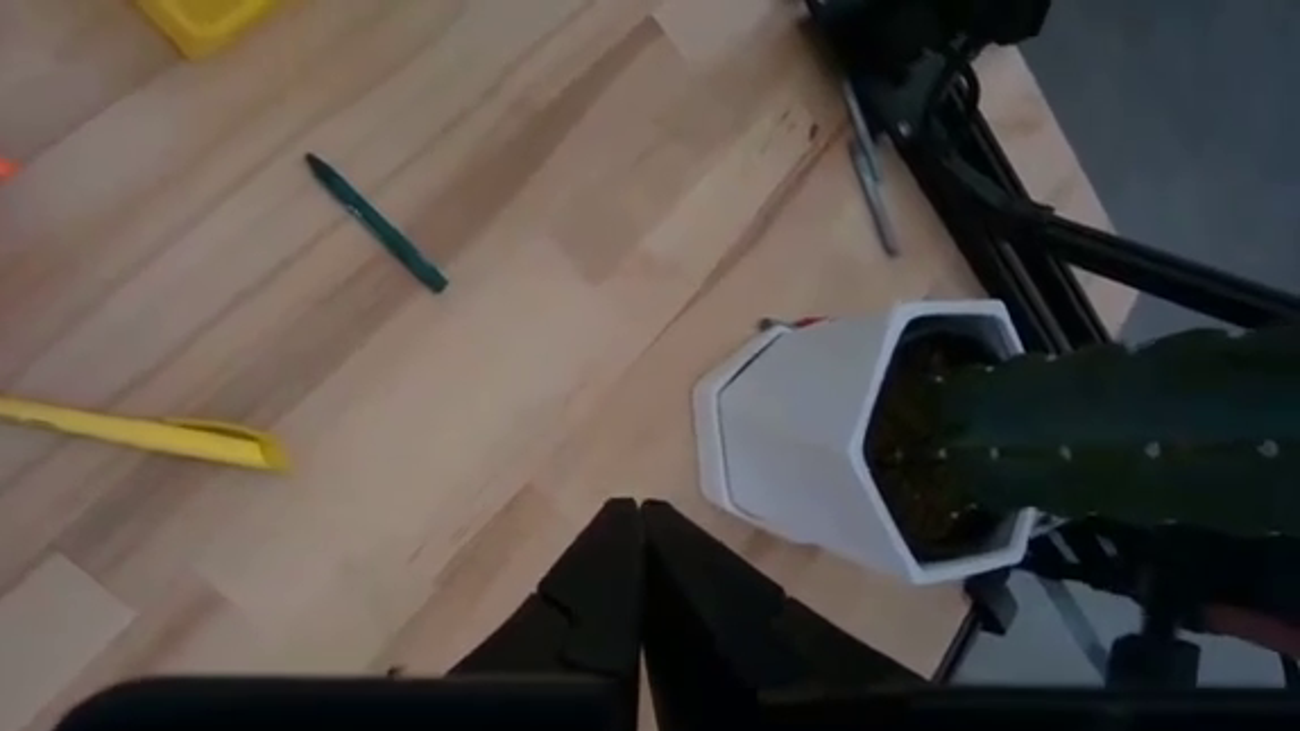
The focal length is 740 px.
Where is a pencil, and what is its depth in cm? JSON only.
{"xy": [426, 272], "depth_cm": 36.8}
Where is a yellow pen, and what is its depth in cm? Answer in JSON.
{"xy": [220, 442], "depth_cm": 31.6}
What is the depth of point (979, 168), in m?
0.560
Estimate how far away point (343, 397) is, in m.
0.351
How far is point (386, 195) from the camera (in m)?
0.364
